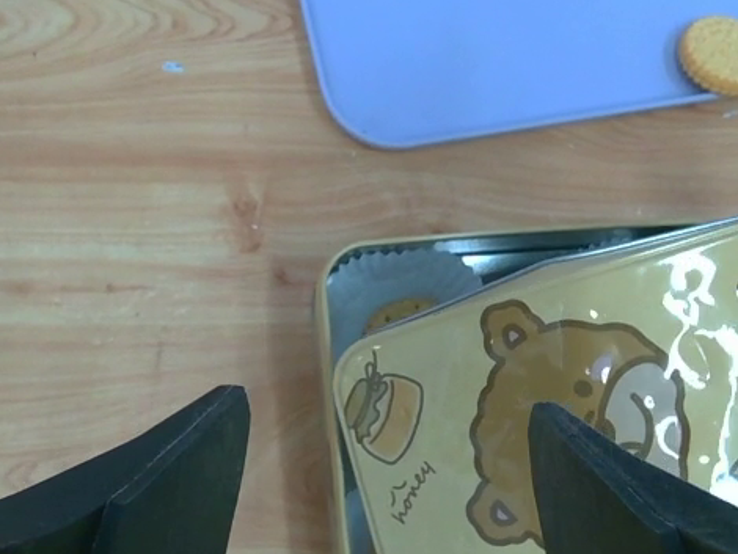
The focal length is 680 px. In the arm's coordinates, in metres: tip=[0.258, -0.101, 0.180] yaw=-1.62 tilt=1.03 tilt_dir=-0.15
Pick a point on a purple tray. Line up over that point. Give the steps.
Purple tray: at (485, 38)
Spot straight below the gripper: (343, 417)
Gap right in the picture ≈ 0.072 m
Gap up in the picture ≈ 0.192 m
Picture right, in the arm's axes = (cos(yaw), sin(yaw)) = (cos(-1.62), sin(-1.62)) = (-0.049, -0.999)
Picture up, in the arm's axes = (-sin(yaw), cos(yaw)) = (0.999, -0.049)
Move = gap right · picture right + gap up · picture up = 0.072 · (-0.049, -0.999) + 0.192 · (0.999, -0.049) = (0.188, -0.081) m
New position = tip + move = (0.258, -0.101) + (0.188, -0.081) = (0.446, -0.182) m
Distance to move = √(0.188² + (-0.081)²) = 0.205 m
Lined up before the move (within 0.02 m)? 0.205 ≥ 0.02, so no
